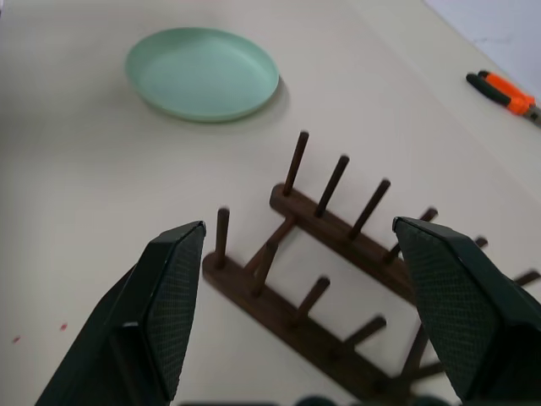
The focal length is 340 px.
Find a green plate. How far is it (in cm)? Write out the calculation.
Location: (207, 75)
Edges: (127, 74), (278, 74)
Span in the image = 278 - 127 = 151 px
Actual span ~ 18.6 cm
Depth = focal length * actual span / span in the image = 340 * 18.6 / 151 = 41.9 cm
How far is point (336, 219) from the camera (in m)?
0.318
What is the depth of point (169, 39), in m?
0.444
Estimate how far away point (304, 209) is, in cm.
31.8
